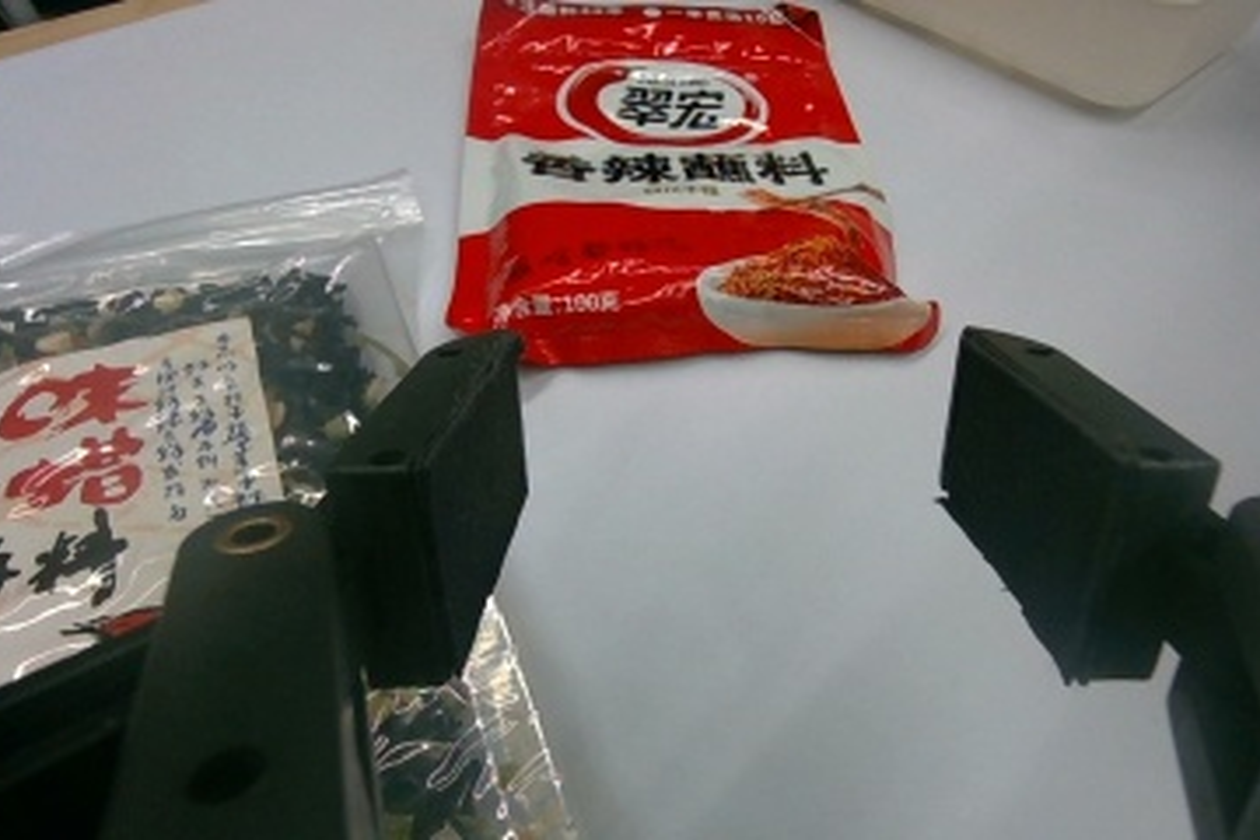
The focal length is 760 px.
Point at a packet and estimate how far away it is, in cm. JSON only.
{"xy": [677, 218], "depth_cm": 24.5}
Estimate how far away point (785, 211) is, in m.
0.252
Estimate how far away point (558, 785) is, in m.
0.146
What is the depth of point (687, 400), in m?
0.221
